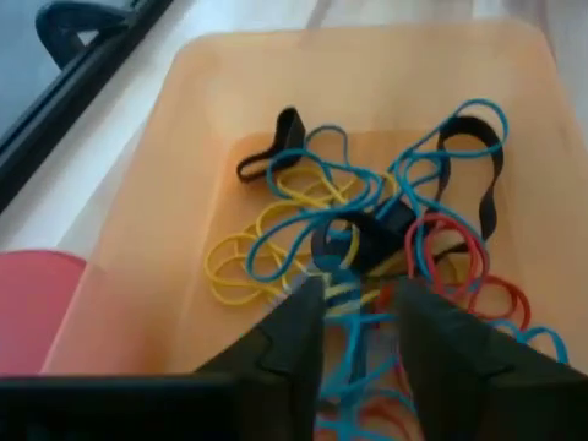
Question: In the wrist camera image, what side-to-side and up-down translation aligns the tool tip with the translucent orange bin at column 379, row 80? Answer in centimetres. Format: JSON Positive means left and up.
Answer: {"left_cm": -2.3, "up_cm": 5.5}

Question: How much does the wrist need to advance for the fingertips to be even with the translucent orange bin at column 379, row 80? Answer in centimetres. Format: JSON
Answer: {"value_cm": 16.0}

